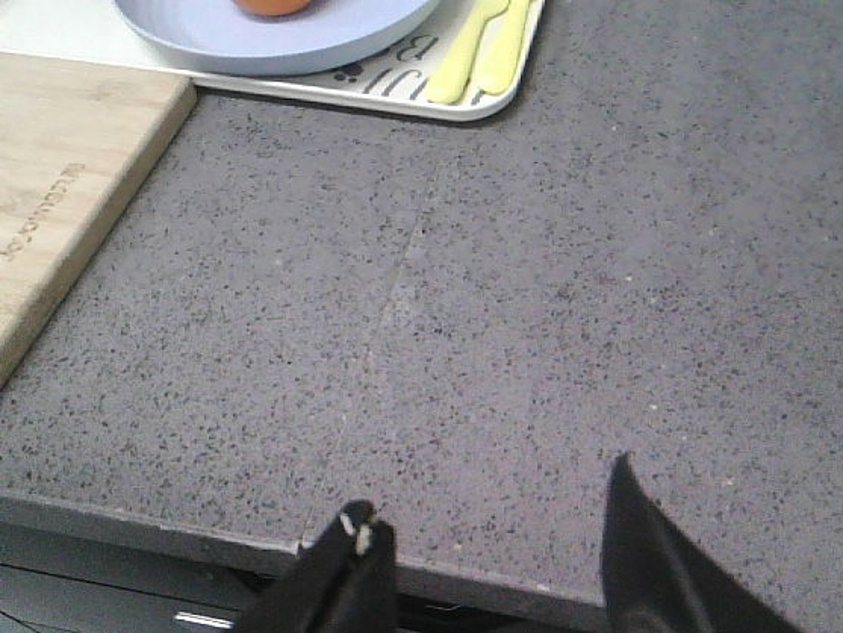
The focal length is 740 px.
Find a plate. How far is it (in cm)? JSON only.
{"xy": [206, 37], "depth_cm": 48.8}
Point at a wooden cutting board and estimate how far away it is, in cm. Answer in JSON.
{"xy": [85, 127], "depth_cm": 42.2}
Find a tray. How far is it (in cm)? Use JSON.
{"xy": [385, 82], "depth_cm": 45.3}
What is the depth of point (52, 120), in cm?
43.0
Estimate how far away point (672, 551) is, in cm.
9.1
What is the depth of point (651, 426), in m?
0.32
